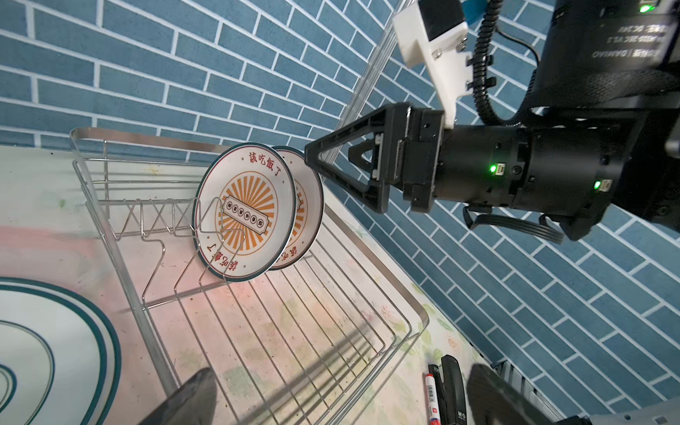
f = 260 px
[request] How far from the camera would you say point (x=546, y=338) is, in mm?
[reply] It's roughly 562 mm from the lens.
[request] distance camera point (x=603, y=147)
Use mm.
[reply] Estimated at 159 mm.
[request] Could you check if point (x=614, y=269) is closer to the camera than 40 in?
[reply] Yes
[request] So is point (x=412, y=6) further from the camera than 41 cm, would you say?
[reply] No
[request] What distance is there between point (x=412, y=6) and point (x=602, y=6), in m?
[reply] ~0.108 m
